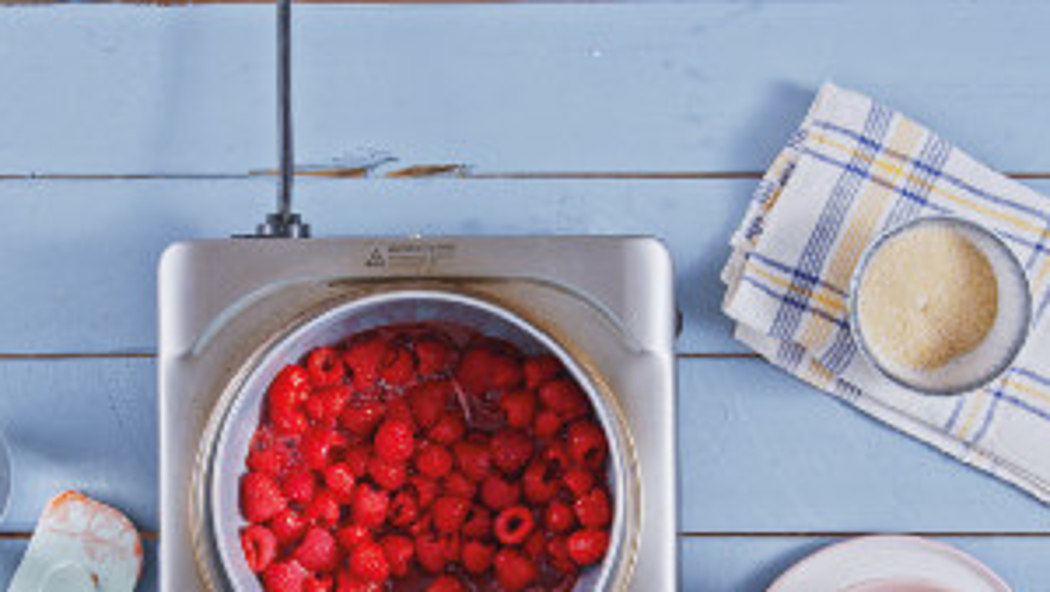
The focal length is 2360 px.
For this image, determine the depth of the pile of raspberry located at 421,481.
Answer: About 109.6cm.
